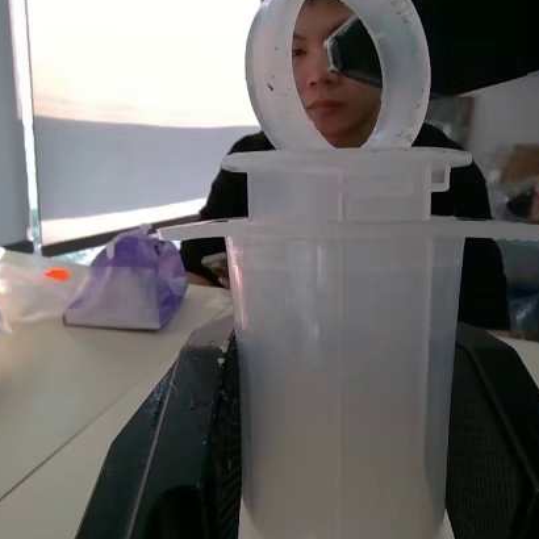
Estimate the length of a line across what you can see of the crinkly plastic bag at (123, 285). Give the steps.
Actual size ~ 9.7 cm
Edges: (91, 267), (174, 313)
Apparent size = sqrt((174 - 91)**2 + (313 - 267)**2) = 95 px
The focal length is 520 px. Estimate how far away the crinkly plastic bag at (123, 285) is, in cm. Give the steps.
Depth = focal length * actual size / apparent size = 520 * 9.7 / 95 = 53.1 cm
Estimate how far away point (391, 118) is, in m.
0.082
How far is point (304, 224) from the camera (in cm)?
7.1
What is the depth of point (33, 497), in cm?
29.7
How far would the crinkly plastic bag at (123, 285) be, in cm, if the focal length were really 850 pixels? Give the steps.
Depth = focal length * actual size / apparent size = 850 * 9.7 / 95 = 86.8 cm
